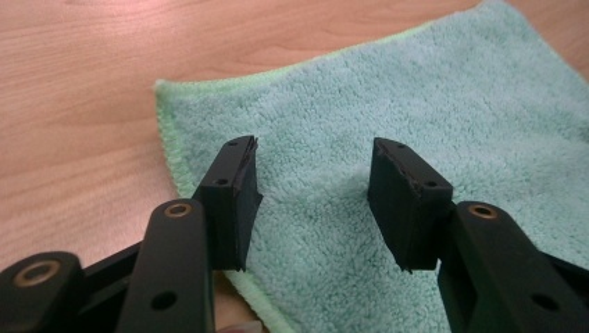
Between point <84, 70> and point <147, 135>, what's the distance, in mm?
Close to 38 mm.
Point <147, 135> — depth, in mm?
Approximately 109 mm.
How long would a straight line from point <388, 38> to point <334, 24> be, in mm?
It comes to 31 mm.
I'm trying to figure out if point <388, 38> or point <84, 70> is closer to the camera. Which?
point <84, 70>
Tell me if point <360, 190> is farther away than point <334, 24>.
No
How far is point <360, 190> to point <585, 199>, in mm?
roughly 124 mm
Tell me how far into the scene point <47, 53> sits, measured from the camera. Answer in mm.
Roughly 113 mm from the viewpoint.
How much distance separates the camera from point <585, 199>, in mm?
Depth: 144 mm.
